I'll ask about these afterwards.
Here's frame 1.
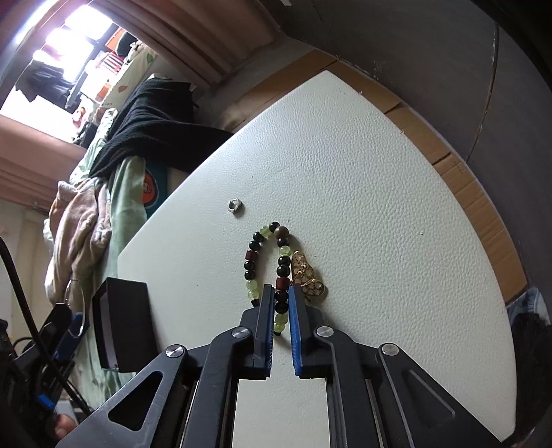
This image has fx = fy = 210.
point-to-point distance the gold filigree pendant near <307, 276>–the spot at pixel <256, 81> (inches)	48.9
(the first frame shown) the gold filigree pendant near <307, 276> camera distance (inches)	5.0
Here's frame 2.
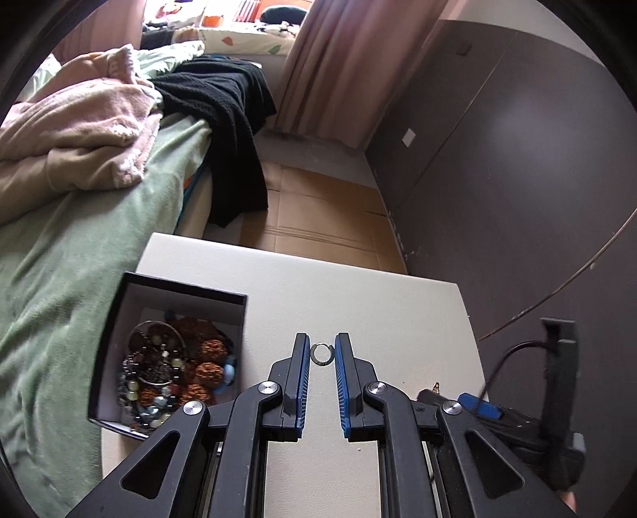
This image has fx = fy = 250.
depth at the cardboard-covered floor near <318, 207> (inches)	41.5
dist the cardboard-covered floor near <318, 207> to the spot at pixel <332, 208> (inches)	2.6
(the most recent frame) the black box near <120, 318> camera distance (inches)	5.3
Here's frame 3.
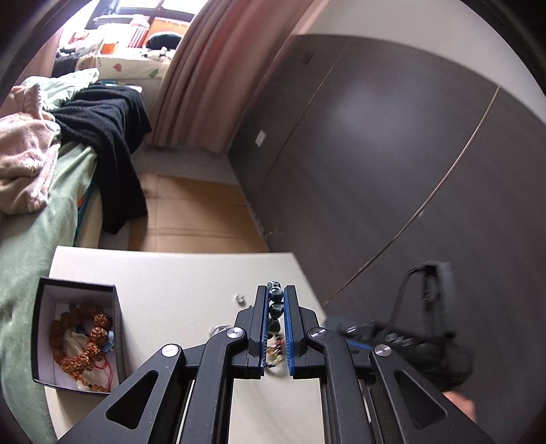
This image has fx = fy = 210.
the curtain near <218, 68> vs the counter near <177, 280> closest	counter
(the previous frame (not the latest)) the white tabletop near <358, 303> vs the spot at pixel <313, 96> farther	spot at pixel <313, 96>
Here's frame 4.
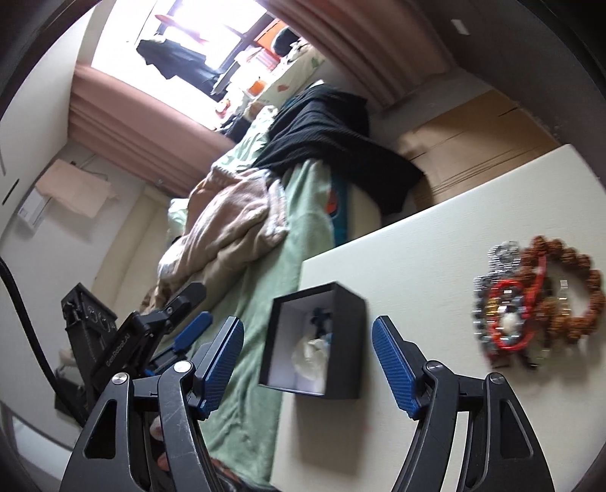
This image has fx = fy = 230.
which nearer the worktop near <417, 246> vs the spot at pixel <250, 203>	worktop near <417, 246>
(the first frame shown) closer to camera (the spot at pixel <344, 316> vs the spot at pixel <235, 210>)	spot at pixel <344, 316>
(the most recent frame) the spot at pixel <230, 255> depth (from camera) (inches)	19.5
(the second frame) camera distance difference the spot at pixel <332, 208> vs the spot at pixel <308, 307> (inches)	32.5
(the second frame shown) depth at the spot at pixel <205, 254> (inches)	9.5
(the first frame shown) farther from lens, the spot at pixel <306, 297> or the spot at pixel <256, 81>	spot at pixel <256, 81>
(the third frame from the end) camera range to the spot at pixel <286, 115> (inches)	47.0
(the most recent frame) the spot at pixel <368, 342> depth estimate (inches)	9.2
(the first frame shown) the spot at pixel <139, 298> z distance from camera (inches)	8.6
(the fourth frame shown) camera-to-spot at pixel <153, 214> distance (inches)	78.5
